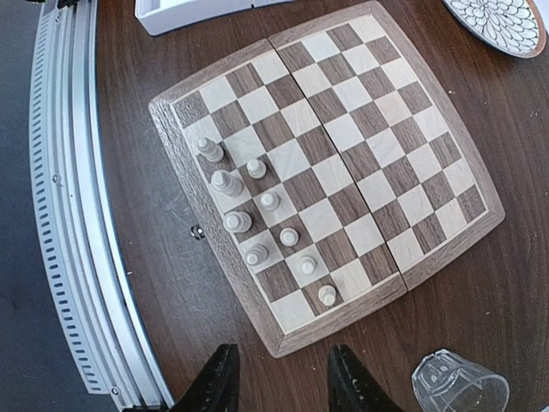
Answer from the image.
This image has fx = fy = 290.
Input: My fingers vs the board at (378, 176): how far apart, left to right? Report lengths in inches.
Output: 4 to the right
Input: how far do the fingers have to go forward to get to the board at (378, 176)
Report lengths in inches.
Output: 7
